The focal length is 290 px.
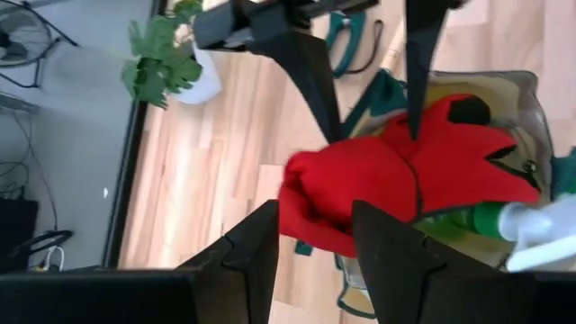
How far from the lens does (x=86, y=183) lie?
1950 millimetres

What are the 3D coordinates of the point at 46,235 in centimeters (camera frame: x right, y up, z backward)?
(-167.3, -47.9, -197.5)

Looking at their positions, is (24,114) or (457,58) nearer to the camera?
(457,58)

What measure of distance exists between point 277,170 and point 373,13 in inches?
9.71

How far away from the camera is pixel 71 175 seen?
2023 millimetres

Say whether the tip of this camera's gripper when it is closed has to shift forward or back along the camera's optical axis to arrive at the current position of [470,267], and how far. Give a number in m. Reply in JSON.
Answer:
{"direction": "back", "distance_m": 0.052}

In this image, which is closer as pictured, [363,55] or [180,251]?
[363,55]

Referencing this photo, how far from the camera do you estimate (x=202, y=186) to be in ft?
1.480

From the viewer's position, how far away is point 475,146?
6.43 inches

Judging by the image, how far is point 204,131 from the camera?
46.5 centimetres

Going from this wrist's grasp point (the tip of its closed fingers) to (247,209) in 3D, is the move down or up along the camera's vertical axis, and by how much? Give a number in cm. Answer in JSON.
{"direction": "down", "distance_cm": 4.3}

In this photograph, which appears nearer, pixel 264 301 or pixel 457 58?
pixel 264 301

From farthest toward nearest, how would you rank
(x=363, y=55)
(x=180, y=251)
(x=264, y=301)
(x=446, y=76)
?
(x=180, y=251)
(x=363, y=55)
(x=446, y=76)
(x=264, y=301)

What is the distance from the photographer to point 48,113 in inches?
88.24

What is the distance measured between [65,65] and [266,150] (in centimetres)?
264.6

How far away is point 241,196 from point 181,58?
199mm

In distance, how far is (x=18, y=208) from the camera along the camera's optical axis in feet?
6.456

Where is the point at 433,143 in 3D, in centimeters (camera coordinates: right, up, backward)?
(8.1, 1.2, -16.5)

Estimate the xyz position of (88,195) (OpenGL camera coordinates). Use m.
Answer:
(-1.344, -0.202, -1.924)

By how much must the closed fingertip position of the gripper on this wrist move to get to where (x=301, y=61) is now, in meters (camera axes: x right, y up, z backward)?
(-0.004, 0.077, -0.052)

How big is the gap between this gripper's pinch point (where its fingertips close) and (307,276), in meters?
0.283

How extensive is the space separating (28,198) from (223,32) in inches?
110.68

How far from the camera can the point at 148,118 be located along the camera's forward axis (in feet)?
1.706

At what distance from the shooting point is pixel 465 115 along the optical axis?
0.180 meters

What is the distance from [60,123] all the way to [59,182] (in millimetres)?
452

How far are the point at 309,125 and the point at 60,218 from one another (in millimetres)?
2320

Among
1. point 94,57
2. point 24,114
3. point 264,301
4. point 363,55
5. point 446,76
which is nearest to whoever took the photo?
point 264,301
